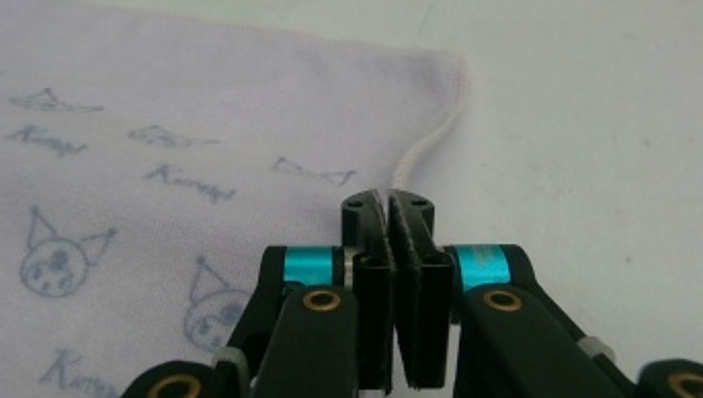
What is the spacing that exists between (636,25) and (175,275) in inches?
9.02

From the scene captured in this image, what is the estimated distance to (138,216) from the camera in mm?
159

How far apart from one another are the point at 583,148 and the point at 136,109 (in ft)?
0.617

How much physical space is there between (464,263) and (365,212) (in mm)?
27

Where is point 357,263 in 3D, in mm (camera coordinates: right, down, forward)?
(1, 12, 83)

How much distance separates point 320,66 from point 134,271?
0.393ft

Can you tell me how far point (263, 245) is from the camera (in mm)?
144

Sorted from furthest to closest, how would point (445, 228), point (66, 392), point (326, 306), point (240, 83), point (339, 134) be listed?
point (240, 83)
point (339, 134)
point (445, 228)
point (66, 392)
point (326, 306)

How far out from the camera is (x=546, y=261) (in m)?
0.148

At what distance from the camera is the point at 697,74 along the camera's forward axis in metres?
0.194

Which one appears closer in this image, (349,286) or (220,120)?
(349,286)

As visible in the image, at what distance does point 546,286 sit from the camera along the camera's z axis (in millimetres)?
143

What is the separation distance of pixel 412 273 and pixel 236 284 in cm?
7.7

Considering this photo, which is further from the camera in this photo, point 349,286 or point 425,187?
point 425,187

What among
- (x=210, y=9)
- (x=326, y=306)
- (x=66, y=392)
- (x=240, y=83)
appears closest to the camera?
(x=326, y=306)

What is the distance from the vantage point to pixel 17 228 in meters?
0.163

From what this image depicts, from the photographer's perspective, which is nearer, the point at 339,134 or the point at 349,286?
the point at 349,286

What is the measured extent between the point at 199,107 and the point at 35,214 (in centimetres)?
7.7

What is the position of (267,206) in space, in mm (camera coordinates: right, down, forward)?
(-29, 3, 154)

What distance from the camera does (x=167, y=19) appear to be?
0.235 metres

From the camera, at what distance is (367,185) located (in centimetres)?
16.7

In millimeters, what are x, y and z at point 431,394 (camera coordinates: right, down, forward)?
(22, 54, 121)

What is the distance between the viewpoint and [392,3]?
0.232 meters
